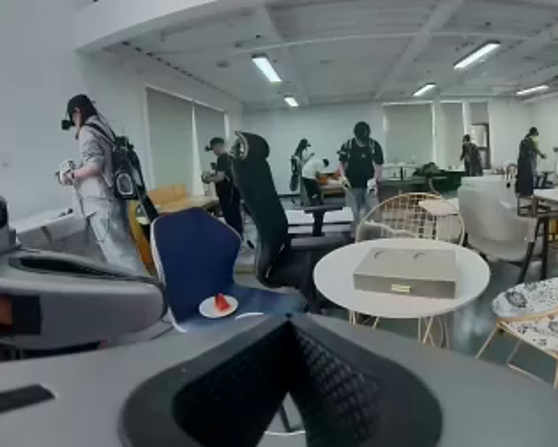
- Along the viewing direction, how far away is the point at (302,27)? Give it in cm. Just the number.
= 277.9
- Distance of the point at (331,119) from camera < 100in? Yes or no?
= No
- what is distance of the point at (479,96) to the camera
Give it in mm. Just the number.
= 4437
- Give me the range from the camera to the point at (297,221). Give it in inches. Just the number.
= 84.9
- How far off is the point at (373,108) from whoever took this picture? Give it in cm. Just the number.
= 502.8
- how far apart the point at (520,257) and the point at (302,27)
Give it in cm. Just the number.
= 328.1
